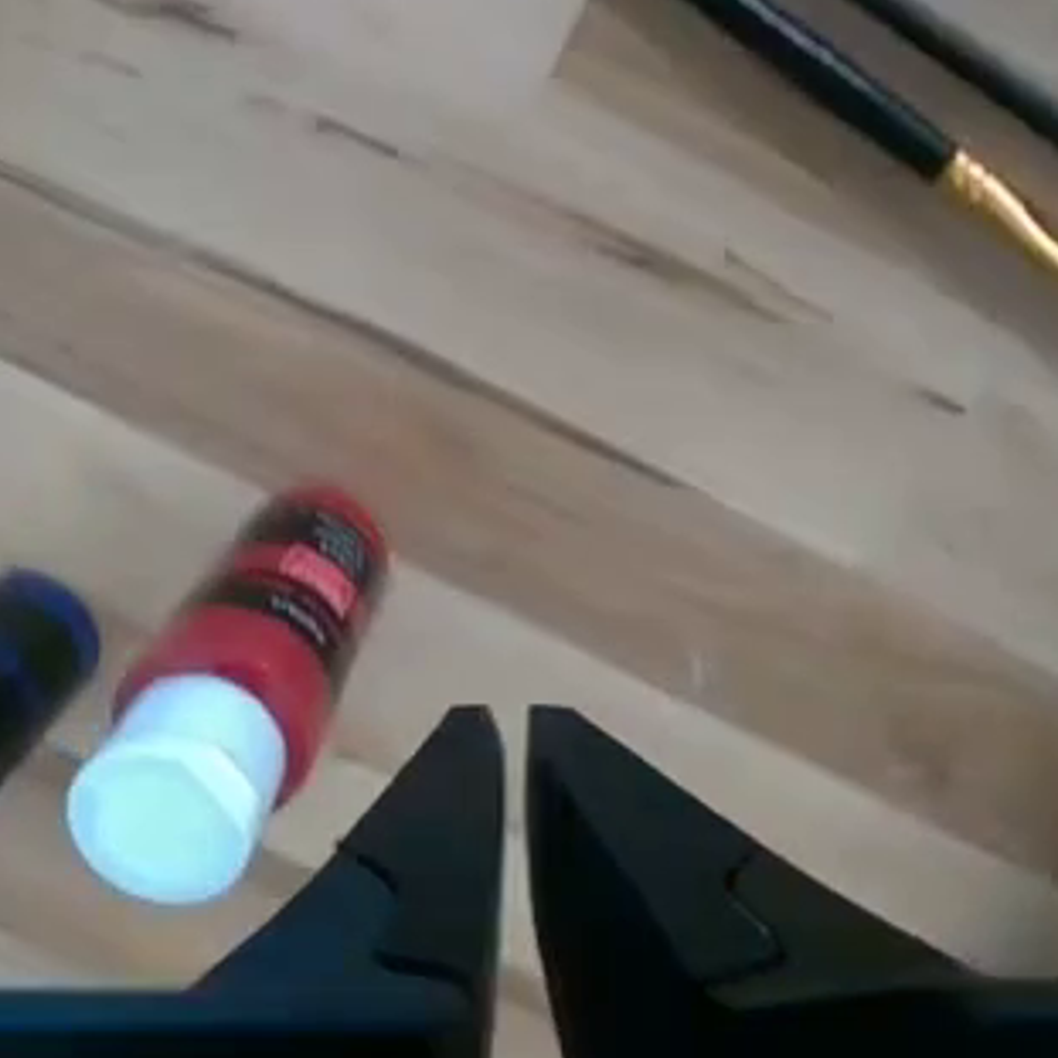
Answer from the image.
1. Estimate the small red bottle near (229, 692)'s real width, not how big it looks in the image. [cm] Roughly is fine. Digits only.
3
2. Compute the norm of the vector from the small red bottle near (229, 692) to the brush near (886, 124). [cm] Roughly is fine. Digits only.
15
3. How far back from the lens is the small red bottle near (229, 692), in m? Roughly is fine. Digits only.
0.17
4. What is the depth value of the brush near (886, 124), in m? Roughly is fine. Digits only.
0.19
